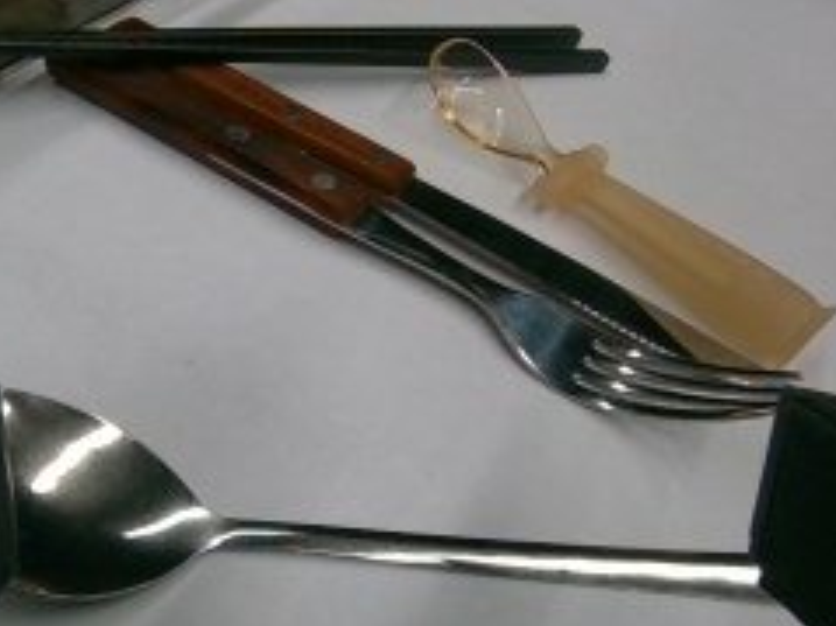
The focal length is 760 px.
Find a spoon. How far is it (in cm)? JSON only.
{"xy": [743, 299], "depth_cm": 18.3}
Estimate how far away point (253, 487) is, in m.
0.147
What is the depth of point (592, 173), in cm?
20.8
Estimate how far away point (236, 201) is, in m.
0.196
